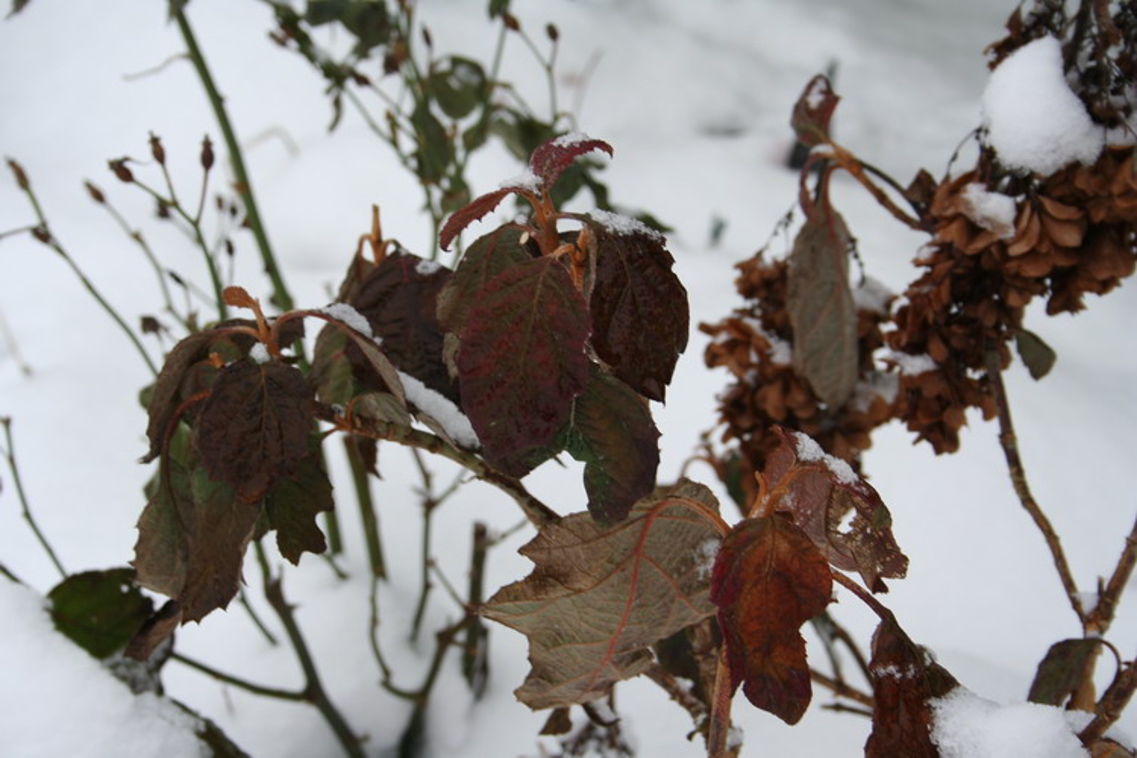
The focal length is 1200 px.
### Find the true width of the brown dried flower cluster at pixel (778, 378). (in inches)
approx. 3.4 in

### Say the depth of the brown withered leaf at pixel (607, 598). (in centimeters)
approx. 34.4 cm

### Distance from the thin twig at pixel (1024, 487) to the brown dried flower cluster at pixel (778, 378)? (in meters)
approx. 0.108 m

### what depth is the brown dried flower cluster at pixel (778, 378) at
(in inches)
approx. 20.4 in

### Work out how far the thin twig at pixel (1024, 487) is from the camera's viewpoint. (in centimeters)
approx. 47.8 cm

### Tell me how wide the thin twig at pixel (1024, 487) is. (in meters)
approx. 0.006 m

